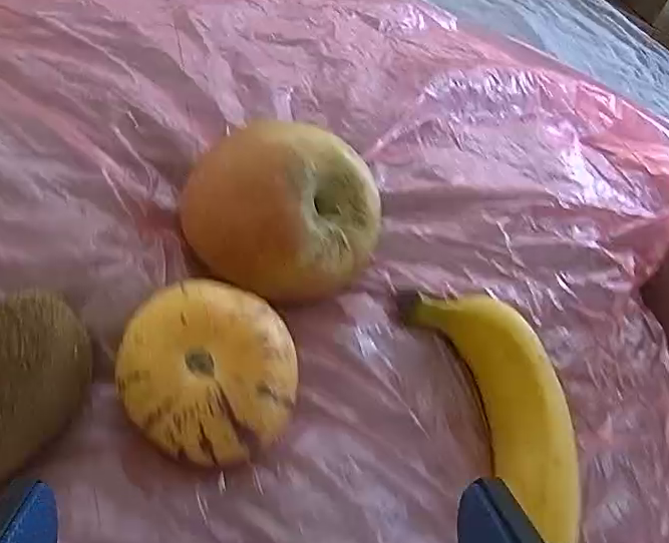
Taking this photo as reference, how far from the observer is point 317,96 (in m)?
0.306

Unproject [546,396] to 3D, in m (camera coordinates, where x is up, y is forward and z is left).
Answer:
(-0.045, 0.219, -0.080)

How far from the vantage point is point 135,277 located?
208 mm

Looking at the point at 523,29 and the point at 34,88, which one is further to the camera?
the point at 523,29

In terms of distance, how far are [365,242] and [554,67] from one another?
0.977 ft

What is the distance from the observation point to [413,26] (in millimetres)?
406

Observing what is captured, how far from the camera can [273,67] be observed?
307 mm

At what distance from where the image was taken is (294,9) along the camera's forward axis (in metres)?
0.358

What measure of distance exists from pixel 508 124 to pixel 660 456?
212 mm

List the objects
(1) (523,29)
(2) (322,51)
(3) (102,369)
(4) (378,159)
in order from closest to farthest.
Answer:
1. (3) (102,369)
2. (4) (378,159)
3. (2) (322,51)
4. (1) (523,29)

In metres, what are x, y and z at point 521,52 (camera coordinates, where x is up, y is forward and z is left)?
(0.171, 0.446, -0.148)

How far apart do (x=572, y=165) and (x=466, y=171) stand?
93 millimetres

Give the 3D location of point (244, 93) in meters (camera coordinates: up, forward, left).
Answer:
(0.086, 0.286, 0.041)

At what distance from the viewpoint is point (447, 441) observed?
212mm

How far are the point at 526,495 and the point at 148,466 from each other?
125mm

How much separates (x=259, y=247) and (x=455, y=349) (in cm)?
9.0

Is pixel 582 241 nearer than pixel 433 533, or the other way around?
pixel 433 533

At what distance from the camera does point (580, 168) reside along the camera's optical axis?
1.197 ft

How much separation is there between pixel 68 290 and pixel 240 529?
0.097m

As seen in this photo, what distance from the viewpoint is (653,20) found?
1.613 metres

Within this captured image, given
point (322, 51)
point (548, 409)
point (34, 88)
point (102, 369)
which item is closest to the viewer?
point (102, 369)

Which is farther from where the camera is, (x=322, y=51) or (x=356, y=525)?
(x=322, y=51)

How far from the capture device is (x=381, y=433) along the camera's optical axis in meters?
0.204
